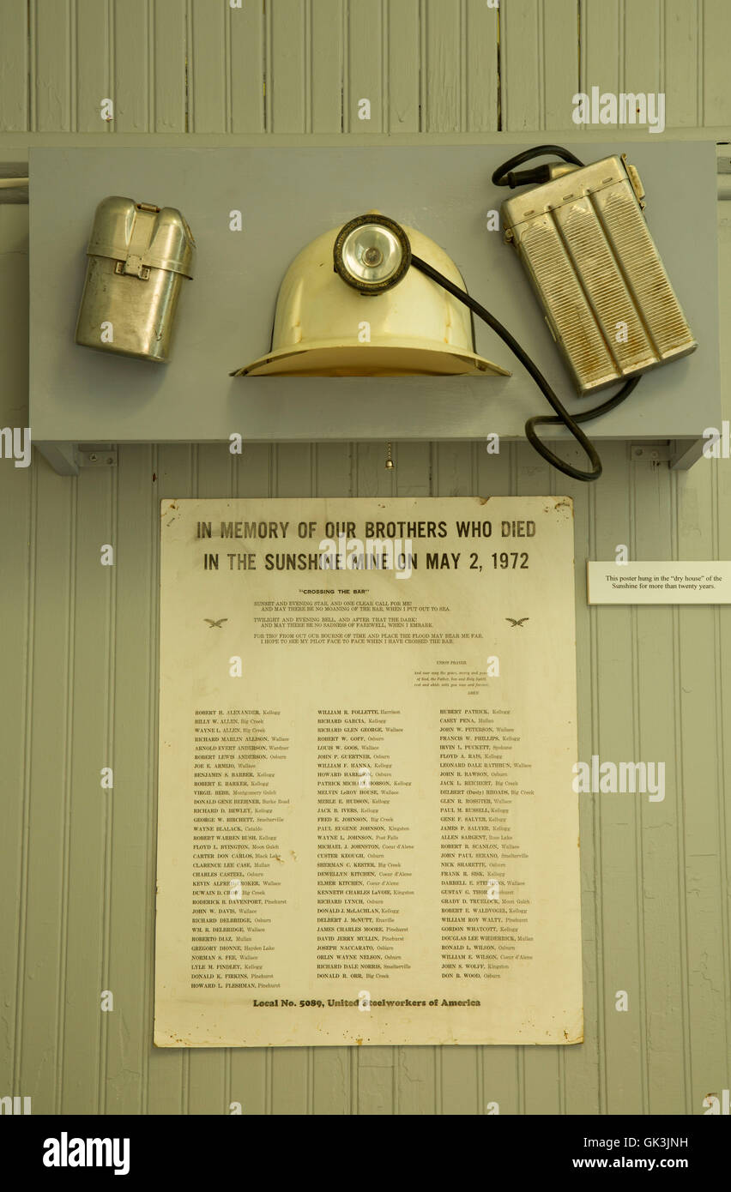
is the headlamp reflector ring @ column 371, row 253 thinner than 3.2 centimeters across
nope
Test: the battery pack @ column 599, row 273 width greater than 7 centimeters?
yep
Can u tell how long the gray display shelf @ column 263, row 261 is
~72 centimeters
